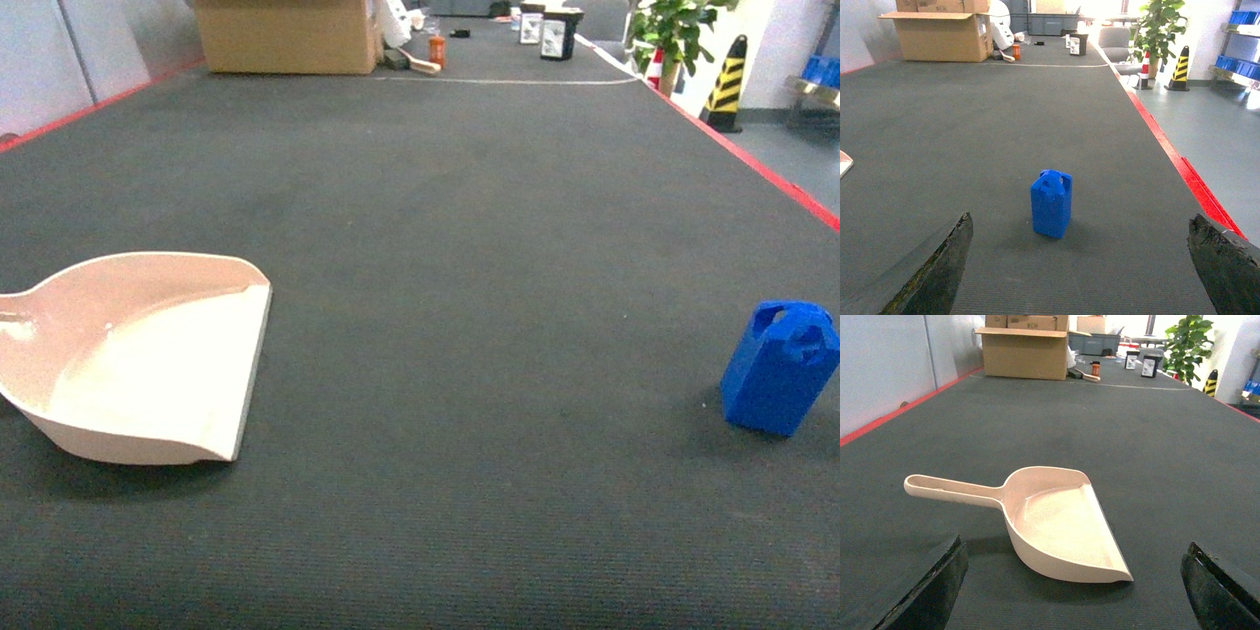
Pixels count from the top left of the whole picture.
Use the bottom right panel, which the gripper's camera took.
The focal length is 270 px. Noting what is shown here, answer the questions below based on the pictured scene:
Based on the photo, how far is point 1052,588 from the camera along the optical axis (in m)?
0.32

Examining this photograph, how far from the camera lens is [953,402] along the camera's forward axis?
3.306ft

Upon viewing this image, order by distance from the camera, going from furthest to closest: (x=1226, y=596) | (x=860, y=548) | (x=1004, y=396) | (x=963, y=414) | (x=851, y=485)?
(x=1004, y=396), (x=963, y=414), (x=851, y=485), (x=860, y=548), (x=1226, y=596)

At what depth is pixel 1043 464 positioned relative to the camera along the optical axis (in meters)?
0.60

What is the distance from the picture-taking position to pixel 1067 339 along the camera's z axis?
1366 mm

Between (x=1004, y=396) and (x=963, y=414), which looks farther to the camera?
(x=1004, y=396)

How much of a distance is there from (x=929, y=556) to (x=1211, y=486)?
588 millimetres

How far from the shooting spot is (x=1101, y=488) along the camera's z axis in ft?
1.71

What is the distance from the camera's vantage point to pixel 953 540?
93mm

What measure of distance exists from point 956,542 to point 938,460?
0.55 m

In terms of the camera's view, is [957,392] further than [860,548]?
Yes

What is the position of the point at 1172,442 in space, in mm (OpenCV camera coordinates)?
(339, -105, 760)

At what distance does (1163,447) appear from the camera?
722 millimetres

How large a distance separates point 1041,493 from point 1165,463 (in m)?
0.33

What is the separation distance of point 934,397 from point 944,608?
1.13m

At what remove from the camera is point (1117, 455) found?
66.0cm

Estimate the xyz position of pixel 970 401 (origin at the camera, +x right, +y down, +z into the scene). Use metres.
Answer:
(-0.326, -0.297, 1.019)
